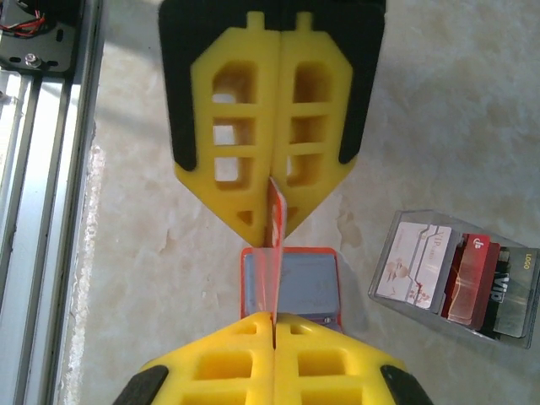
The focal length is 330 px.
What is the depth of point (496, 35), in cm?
48.0
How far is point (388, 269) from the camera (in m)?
0.351
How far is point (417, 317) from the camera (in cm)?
35.6
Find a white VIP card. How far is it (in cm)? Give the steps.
Pixel: (417, 253)
Edge pixels: (403, 300), (425, 225)
Size in pixels = √((425 − 403)² + (300 − 225)²) = 78 px
True size ≈ 8.3 cm
Distance = focal length × true size ÷ size in pixels = 330 × 8.3 ÷ 78 = 35.1 cm
